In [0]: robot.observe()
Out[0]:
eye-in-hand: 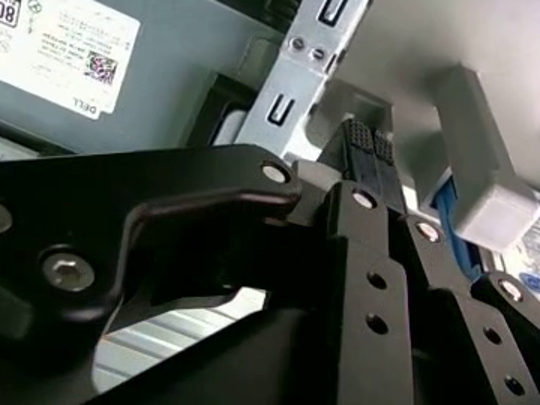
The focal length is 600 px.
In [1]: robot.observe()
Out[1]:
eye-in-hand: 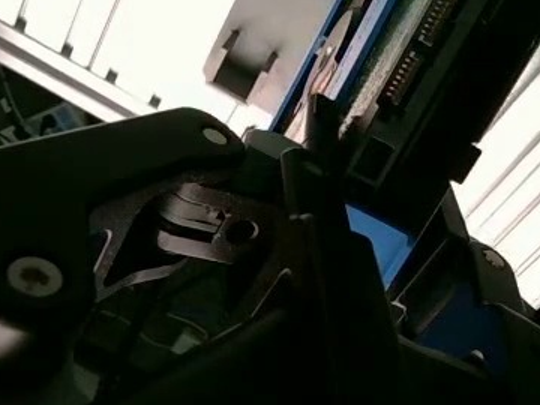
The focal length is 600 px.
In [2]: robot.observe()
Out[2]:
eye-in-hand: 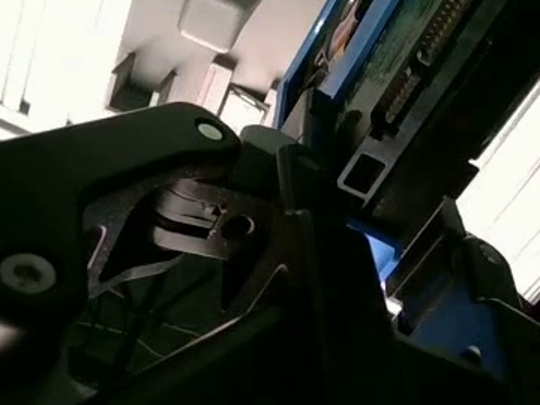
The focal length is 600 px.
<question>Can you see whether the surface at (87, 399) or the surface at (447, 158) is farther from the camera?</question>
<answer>the surface at (447, 158)</answer>
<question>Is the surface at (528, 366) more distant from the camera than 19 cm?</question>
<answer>nope</answer>
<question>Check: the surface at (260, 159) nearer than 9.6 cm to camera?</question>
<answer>nope</answer>
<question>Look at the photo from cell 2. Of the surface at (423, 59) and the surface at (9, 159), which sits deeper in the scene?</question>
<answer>the surface at (423, 59)</answer>
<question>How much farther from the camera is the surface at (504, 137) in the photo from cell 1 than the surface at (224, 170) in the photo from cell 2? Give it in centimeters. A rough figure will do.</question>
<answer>36 cm</answer>
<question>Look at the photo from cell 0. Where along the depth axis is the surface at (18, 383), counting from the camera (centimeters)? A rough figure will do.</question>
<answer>7 cm</answer>
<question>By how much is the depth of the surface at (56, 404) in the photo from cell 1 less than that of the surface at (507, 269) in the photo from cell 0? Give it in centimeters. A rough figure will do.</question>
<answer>21 cm</answer>
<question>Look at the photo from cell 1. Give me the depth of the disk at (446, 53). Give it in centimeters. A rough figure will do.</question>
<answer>12 cm</answer>
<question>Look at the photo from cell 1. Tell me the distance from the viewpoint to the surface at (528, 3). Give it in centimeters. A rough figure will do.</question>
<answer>12 cm</answer>
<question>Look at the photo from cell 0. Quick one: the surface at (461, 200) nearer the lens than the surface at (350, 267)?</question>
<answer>nope</answer>
